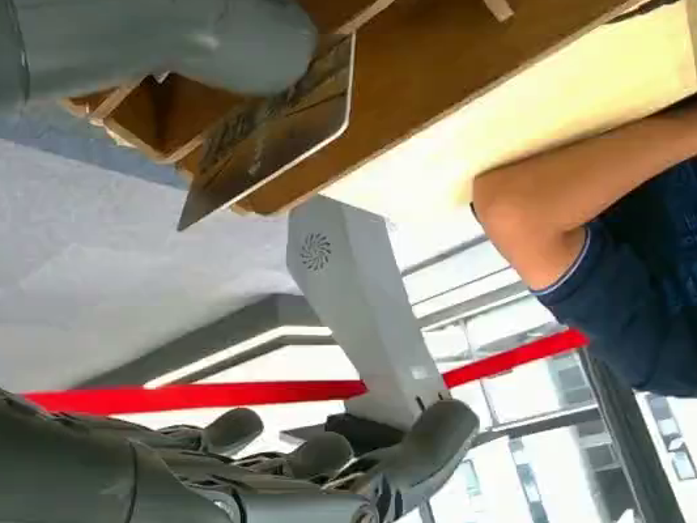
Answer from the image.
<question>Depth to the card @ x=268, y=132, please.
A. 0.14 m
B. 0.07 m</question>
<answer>A</answer>
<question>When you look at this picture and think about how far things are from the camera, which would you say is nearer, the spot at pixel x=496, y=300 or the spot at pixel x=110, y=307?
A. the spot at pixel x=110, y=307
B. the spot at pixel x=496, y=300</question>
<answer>A</answer>
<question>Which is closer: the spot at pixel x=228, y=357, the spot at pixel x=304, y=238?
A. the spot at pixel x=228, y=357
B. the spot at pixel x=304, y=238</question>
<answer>B</answer>
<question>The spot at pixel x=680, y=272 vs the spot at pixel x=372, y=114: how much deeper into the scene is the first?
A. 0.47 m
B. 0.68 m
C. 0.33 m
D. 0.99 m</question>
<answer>A</answer>
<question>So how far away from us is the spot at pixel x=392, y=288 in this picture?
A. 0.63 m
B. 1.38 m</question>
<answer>B</answer>
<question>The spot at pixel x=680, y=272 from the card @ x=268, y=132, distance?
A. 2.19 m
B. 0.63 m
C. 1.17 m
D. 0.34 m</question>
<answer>B</answer>
